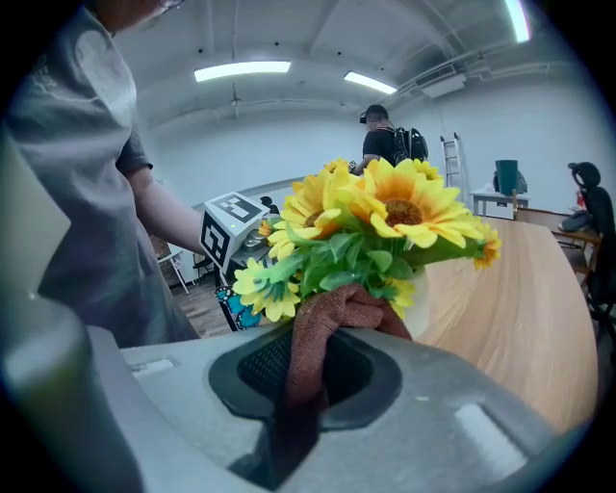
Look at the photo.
1. Which is farther out, the spot at (216, 191) or the spot at (348, 132)?
spot at (348, 132)
2. From the camera, how far is the spot at (192, 140)? Report lengths in metres. Number only.
2.00
3. Checking: how far is the spot at (254, 153) from my camera right now? Report lengths in metres. Number only.
2.55
4. Please tell me the depth of the spot at (293, 115) as seen from the camera. Report lengths in metres. Number only.
2.58
5. Give me the depth of the spot at (216, 155). Report lengths in metres. Number only.
2.28
